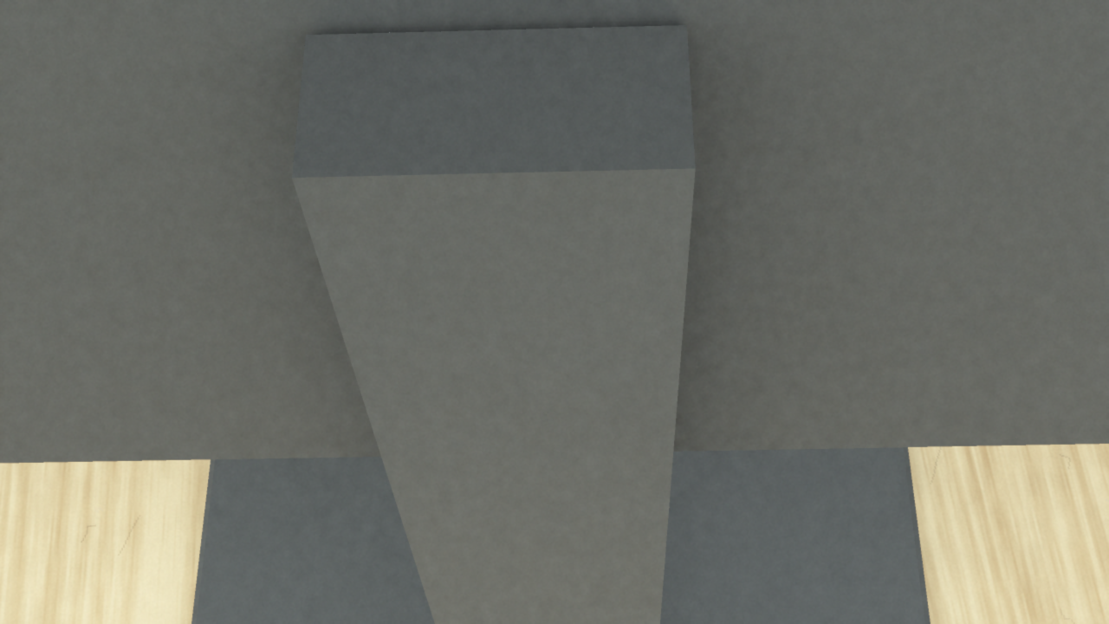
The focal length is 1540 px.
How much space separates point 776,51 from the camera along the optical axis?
0.229 metres

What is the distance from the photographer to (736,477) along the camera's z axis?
18.83 inches

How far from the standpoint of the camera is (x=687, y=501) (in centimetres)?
47.5

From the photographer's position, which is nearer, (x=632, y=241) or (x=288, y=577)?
(x=632, y=241)

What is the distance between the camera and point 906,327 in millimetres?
303

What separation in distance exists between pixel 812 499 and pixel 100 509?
224mm

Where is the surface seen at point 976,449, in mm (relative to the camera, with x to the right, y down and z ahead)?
(134, 44, 491)

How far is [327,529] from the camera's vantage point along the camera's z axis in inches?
18.69

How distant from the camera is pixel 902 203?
0.265 m

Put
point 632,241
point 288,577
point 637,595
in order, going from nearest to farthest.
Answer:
point 632,241, point 637,595, point 288,577

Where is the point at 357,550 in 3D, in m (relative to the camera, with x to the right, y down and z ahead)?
(-0.060, 0.073, 0.471)

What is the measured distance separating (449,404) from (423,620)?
0.203 meters

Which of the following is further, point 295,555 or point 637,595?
point 295,555

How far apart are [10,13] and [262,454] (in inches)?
6.03

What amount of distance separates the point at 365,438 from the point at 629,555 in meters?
0.065

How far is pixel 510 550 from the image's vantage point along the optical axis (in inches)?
13.16

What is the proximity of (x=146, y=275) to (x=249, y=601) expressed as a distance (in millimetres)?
203

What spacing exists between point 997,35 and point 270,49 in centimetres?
10.7

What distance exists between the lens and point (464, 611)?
0.369 m

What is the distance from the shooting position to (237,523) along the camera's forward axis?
477 mm

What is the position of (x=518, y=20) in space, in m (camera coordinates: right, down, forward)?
(-0.005, -0.042, 0.223)

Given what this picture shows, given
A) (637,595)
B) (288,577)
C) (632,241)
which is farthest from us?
(288,577)

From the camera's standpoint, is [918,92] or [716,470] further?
[716,470]
